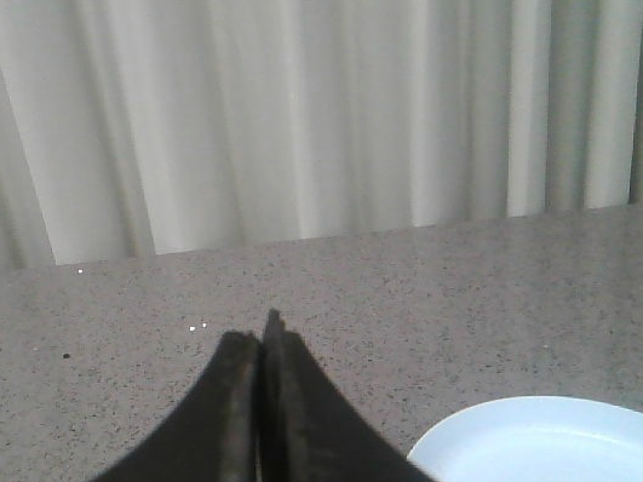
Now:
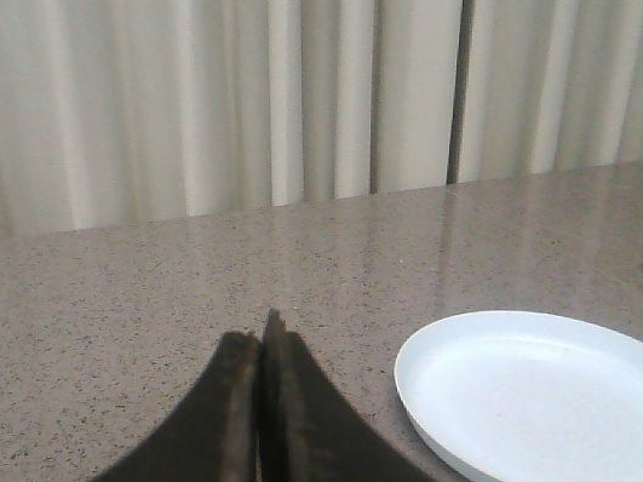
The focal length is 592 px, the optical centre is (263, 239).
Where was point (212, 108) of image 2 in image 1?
[443, 114]
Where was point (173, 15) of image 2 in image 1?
[407, 20]
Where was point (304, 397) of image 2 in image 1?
on the gripper
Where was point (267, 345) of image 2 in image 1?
on the gripper
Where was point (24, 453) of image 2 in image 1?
hidden
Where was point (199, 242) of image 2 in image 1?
[427, 259]
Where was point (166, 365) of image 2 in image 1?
[404, 401]
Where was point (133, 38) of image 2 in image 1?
[364, 47]
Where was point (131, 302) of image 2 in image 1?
[361, 324]
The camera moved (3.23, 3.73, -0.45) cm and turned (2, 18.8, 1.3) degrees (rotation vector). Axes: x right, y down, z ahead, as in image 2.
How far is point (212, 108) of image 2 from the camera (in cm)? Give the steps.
Match in image 1: (443, 114)
Lens distortion: small
With the camera's turn undone = (443, 114) rotated by (-2, -18.8, -1.3) degrees = (241, 139)
Shift in y = 139 − 108 = 31 px
Pixels from centre = 139 − 239 = -100 px
Depth = (focal length × move down − pixels from centre × move ahead) / shift = (592 × 3.73 − (-100) × (-0.45)) / 31 = (2208.16 − 45) / 31 = 2163.16 / 31 = 69.8 cm
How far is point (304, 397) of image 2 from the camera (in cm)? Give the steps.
Match in image 1: it moves with the camera, so can't triangulate
Estimated depth ≈ 9.1 cm
